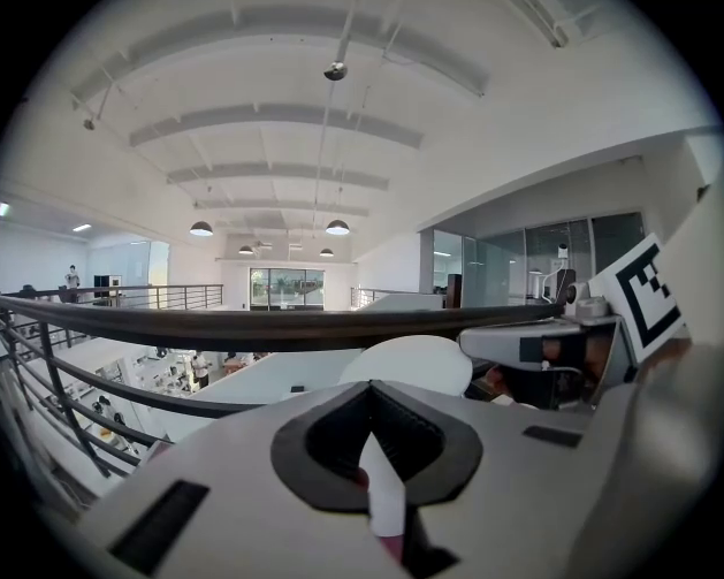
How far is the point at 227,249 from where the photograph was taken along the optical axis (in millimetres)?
5205

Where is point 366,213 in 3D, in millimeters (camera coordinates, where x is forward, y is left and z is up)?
(5212, -140, 2398)

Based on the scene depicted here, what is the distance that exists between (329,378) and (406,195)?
3.46 metres

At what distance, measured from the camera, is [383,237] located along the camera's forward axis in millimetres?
4343

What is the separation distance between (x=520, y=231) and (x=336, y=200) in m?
4.55

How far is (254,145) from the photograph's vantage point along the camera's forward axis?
8.230 feet

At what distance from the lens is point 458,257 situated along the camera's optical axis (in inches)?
151.03

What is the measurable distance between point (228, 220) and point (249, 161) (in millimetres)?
2681

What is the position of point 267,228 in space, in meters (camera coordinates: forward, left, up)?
(5.274, 3.169, 2.058)

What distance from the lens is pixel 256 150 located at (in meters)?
2.64

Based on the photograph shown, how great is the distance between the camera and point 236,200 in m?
4.18

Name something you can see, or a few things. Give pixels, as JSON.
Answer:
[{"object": "white paper strip", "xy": [385, 496]}]

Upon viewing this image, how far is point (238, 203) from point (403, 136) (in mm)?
4686

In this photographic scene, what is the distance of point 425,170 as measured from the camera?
2.53 m

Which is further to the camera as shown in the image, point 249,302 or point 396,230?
point 249,302

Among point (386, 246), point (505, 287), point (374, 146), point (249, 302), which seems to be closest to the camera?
point (374, 146)

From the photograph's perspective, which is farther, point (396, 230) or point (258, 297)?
point (258, 297)

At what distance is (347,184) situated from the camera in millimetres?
3765
